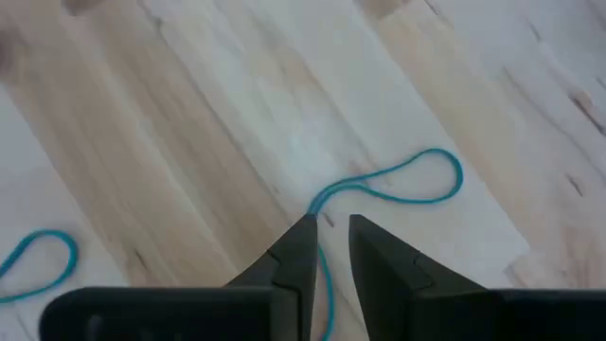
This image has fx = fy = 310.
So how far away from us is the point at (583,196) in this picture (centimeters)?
Approximately 17 cm.

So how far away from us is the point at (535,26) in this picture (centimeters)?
Approximately 18 cm.

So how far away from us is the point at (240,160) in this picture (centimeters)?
Approximately 16 cm.

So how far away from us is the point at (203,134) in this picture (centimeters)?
Approximately 16 cm.

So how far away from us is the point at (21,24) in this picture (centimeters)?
Approximately 16 cm.

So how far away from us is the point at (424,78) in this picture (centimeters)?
Approximately 17 cm.

